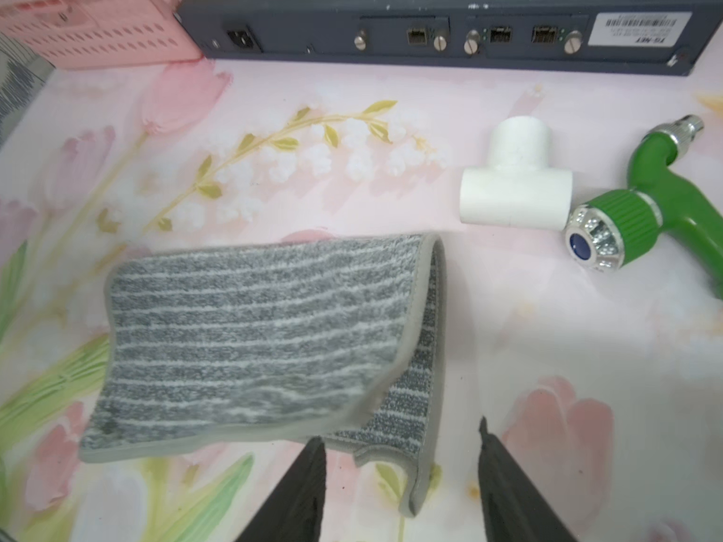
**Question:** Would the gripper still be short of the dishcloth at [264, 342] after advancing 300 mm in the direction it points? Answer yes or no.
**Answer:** No

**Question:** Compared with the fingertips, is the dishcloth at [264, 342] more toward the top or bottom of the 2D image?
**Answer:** Top

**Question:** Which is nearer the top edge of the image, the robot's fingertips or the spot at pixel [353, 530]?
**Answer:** The robot's fingertips

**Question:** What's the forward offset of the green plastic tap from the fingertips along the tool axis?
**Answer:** Approximately 90 mm

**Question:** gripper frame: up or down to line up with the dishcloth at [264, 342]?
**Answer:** Down

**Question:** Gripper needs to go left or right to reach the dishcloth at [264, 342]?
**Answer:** Left

